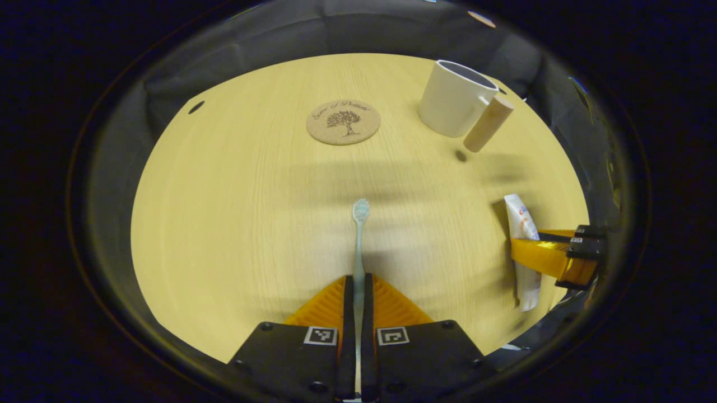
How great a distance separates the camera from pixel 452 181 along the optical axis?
181 mm

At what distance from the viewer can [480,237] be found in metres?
0.161

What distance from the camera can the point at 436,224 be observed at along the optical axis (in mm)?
166

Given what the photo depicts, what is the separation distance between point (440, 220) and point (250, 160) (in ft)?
0.758

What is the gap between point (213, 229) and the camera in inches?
6.31

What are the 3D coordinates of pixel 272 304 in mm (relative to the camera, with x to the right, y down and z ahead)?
(-85, 111, 138)

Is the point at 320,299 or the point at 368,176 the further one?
the point at 368,176

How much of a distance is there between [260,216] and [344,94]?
22.7cm

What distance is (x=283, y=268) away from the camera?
5.94 inches

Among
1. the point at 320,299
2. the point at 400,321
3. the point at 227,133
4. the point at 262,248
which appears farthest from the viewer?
the point at 227,133

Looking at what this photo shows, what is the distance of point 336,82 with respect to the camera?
9.36 inches

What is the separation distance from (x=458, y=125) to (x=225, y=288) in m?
0.351

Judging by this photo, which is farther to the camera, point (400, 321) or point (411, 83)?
point (411, 83)

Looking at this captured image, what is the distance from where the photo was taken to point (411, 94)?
0.754ft

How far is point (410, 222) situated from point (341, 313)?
0.114 m

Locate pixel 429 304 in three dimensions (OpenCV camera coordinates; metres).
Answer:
(0.070, 0.109, 0.140)

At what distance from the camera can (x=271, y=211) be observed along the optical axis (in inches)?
6.62

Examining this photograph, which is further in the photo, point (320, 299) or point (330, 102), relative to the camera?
point (330, 102)

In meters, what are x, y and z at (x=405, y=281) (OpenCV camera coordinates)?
(0.044, 0.080, 0.149)

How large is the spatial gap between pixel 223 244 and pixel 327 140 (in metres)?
0.181

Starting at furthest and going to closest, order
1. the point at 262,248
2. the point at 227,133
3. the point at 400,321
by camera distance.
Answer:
the point at 227,133 → the point at 262,248 → the point at 400,321

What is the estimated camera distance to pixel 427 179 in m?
0.181

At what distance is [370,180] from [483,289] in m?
0.188
